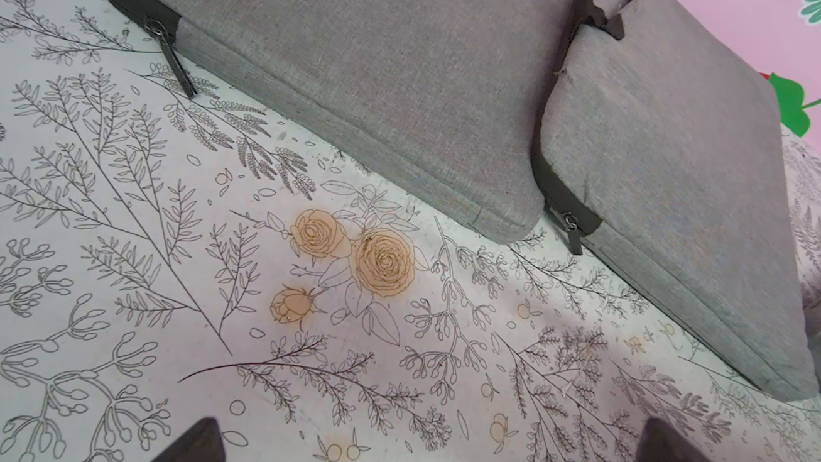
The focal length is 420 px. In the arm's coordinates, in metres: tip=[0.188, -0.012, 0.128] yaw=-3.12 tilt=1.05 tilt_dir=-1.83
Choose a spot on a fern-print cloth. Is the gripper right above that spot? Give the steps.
Fern-print cloth: at (125, 261)
Where the gripper would land: (321, 440)
Error right in the image ≈ -0.096 m
Error up in the image ≈ 0.066 m
Image right, in the arm's axes = (cos(yaw), sin(yaw)) = (cos(-3.12), sin(-3.12)) = (-1.000, -0.022)
Image up, in the arm's axes = (-sin(yaw), cos(yaw)) = (0.022, -1.000)
Move = error right * image right + error up * image up = -0.096 * (-1.000, -0.022) + 0.066 * (0.022, -1.000) = (0.097, -0.064) m
Goal = tip + move = (0.188, -0.012) + (0.097, -0.064) = (0.285, -0.076) m
Length of the move = sqrt(0.097^2 + (-0.064)^2) = 0.116 m
Lined up (within 0.02 m)? 0.116 >= 0.02, so no
